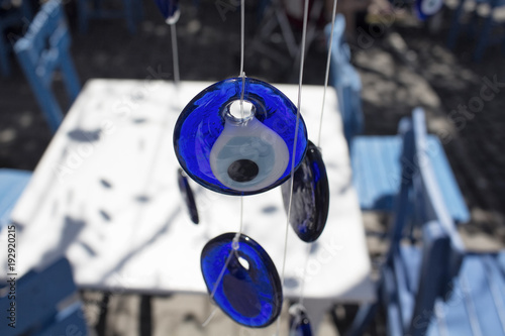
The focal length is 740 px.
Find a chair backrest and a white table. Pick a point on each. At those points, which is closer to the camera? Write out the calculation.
Chair backrest: pixel (433, 233), depth ≈ 142.0 cm
White table: pixel (147, 210), depth ≈ 170.4 cm
Depths: 142.0 < 170.4
Closer: chair backrest
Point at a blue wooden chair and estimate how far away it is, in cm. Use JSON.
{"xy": [379, 147], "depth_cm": 225.0}
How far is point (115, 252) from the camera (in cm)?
160.1
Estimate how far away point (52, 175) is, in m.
1.799
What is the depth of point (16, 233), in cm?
163.2
